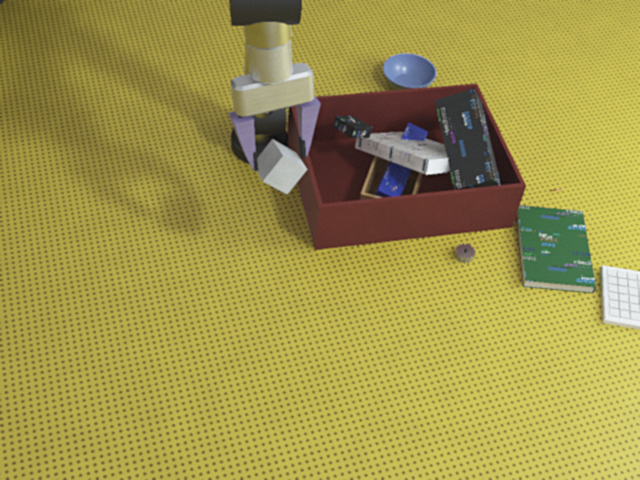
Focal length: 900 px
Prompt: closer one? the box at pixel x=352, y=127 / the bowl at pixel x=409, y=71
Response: box

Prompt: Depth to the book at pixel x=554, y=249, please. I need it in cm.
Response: 174

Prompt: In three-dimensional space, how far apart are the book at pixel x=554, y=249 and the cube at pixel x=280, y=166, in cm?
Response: 61

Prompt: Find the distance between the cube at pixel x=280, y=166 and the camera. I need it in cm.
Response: 144

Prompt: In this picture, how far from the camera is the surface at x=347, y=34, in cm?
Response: 217

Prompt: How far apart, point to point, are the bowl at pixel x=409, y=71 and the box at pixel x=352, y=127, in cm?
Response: 38

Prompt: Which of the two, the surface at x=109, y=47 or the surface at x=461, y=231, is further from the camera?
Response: surface at x=109, y=47

